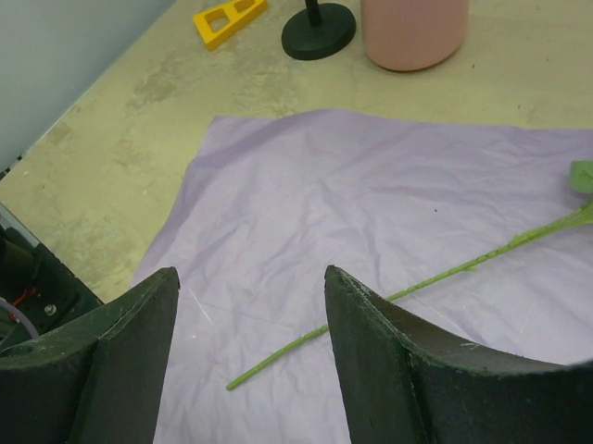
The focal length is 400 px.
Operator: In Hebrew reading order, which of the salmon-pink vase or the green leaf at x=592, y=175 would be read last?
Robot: the salmon-pink vase
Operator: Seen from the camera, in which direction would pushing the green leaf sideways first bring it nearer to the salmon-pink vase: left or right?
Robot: left
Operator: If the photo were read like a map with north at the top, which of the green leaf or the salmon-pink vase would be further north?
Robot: the salmon-pink vase
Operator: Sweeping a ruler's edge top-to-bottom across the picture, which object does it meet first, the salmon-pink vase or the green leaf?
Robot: the salmon-pink vase
